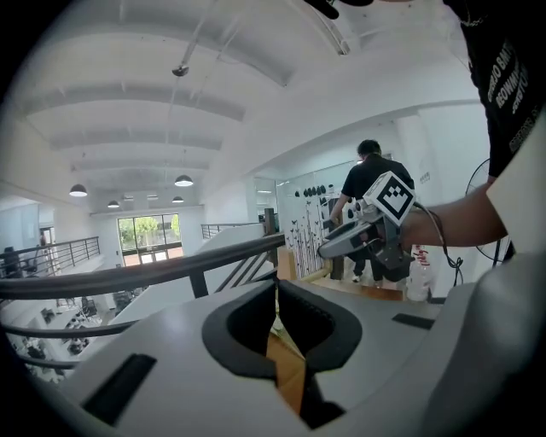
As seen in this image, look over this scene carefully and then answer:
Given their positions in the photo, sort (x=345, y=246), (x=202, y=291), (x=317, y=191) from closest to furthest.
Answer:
(x=345, y=246), (x=202, y=291), (x=317, y=191)

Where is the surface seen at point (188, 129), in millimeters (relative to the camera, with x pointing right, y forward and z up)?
(-2436, 2811, 2502)

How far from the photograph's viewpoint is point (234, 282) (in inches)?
79.93

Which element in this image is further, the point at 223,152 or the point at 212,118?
the point at 223,152

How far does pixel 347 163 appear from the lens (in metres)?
3.08

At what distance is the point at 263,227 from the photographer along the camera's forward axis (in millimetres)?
2654

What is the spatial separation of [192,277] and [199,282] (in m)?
0.04

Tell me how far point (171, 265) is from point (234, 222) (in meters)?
3.81

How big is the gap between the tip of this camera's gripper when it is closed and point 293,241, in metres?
0.11

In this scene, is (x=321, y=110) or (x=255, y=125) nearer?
(x=321, y=110)

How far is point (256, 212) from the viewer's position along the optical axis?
3710 mm

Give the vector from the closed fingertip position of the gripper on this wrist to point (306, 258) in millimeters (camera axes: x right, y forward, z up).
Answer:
(50, 113, -20)

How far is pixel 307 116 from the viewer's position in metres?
1.68

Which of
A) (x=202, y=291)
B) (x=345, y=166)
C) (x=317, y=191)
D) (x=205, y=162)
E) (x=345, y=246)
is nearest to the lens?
(x=345, y=246)

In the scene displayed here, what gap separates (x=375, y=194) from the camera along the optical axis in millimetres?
168

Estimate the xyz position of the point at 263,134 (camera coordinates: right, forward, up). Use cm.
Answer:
(-23.8, 244.8, 176.8)

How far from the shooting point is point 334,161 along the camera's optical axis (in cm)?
325.1

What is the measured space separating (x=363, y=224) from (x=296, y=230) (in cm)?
11.7

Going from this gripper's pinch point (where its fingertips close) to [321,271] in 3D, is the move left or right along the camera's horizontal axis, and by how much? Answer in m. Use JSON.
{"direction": "right", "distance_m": 0.081}

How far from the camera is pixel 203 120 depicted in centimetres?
266.9

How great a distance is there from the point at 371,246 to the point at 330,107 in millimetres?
2089

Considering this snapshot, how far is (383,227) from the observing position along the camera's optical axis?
16.9 cm

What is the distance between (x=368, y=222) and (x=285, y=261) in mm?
158

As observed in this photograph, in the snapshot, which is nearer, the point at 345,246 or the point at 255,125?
the point at 345,246

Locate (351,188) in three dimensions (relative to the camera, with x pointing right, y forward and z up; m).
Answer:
(0.660, 1.002, 0.255)

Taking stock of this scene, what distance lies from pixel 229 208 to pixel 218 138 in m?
2.38

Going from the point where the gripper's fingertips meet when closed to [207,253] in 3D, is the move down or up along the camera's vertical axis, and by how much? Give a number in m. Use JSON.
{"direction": "down", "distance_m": 0.099}
